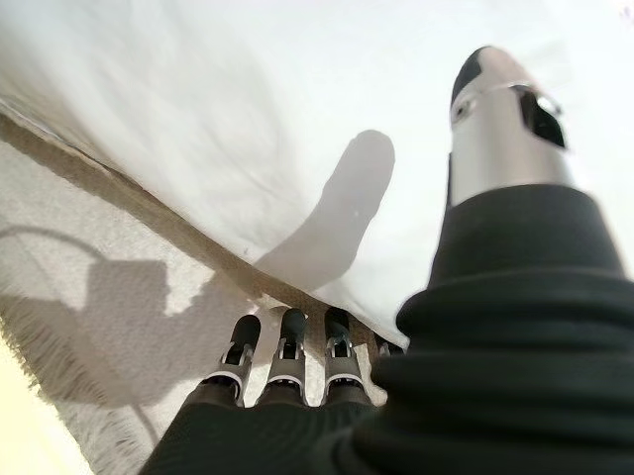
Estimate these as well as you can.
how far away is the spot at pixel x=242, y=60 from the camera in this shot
0.109m.
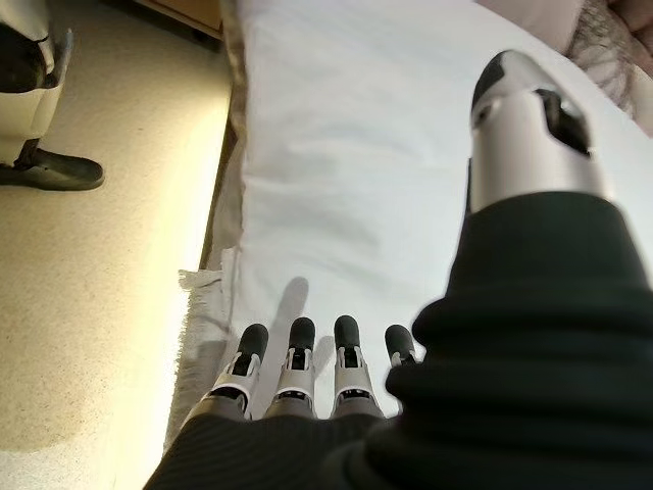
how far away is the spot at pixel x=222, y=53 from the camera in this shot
0.911m.
